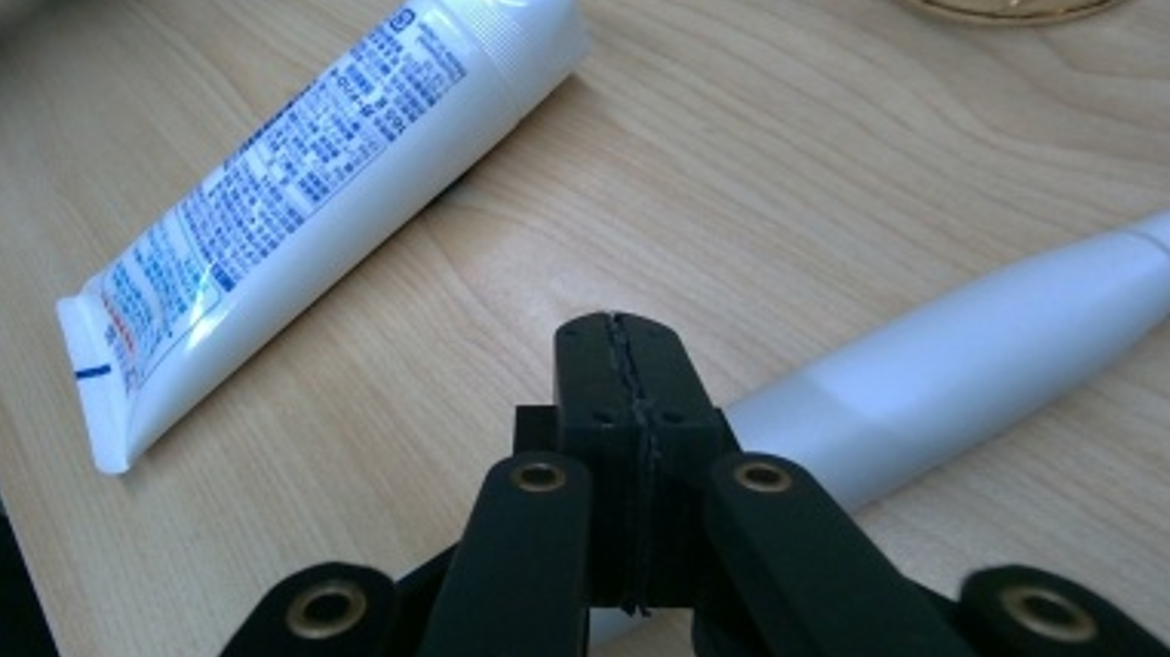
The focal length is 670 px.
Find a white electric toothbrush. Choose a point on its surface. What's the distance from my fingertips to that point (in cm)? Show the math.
Where the fingertips would meet: at (607, 364), depth ~ 11.2 cm
White electric toothbrush: at (1014, 345), depth ~ 11.4 cm
Ahead = object depth - fingertip depth = 11.4 - 11.2 = 0.2 cm
Right of the fingertips ~ 7.0 cm
Down from the fingertips ~ -0.3 cm
Total distance = sqrt(ahead**2 + right**2 + down**2) = sqrt(0.2**2 + 7.0**2 + (-0.3)**2) = 7.0 cm
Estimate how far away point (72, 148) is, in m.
0.23
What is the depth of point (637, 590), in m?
0.08
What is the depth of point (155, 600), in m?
0.14
